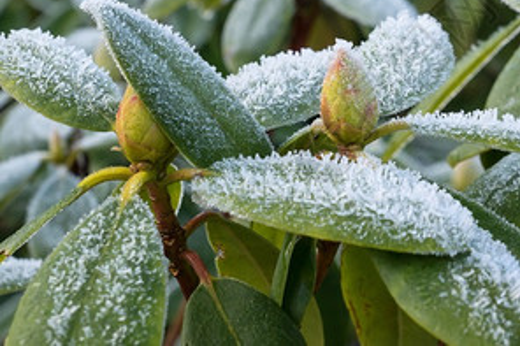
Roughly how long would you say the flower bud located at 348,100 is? About 0.028m.
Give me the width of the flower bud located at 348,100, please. About 0.016m.
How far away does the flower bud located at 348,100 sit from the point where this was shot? About 0.390m.
